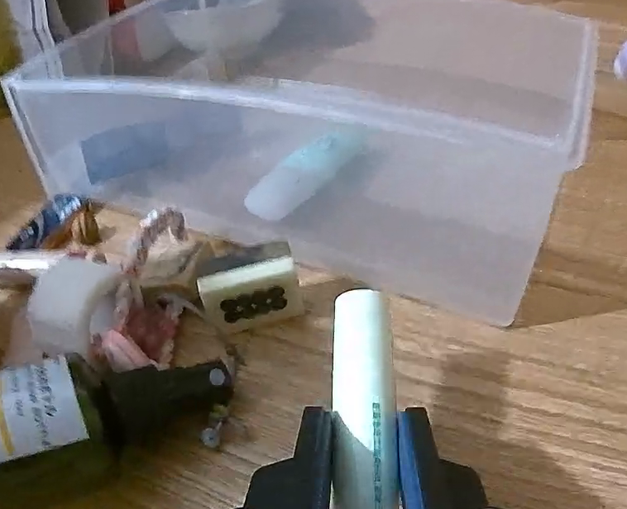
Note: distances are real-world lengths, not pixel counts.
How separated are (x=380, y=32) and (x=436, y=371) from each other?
20.9 cm

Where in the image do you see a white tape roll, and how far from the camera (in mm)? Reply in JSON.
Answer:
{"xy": [66, 309], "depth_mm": 150}

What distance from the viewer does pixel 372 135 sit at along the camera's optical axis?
14.4 cm

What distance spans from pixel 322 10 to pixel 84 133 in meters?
0.16

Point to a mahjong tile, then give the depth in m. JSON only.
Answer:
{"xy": [252, 297], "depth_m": 0.174}

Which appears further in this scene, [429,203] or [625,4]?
[625,4]

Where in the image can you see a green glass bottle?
[37,445]

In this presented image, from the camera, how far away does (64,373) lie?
124 mm

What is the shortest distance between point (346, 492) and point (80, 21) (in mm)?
393

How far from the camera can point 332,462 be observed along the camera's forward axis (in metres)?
0.11

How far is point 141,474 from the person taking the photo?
143 mm

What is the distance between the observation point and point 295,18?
0.982ft

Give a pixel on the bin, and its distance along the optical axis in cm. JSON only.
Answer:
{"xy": [285, 181], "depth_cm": 17.6}

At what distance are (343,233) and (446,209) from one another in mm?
43

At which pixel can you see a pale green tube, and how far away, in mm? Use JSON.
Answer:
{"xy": [364, 495], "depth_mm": 99}

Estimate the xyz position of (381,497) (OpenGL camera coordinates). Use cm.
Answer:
(1.4, -5.1, -9.9)

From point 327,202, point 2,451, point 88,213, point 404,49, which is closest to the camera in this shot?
point 2,451

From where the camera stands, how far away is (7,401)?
113 millimetres

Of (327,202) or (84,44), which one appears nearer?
(327,202)

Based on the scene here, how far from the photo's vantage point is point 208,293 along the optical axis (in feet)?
0.55

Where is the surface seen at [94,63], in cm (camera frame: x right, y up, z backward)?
(-12.7, 11.2, -26.2)

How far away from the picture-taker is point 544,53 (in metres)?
0.24
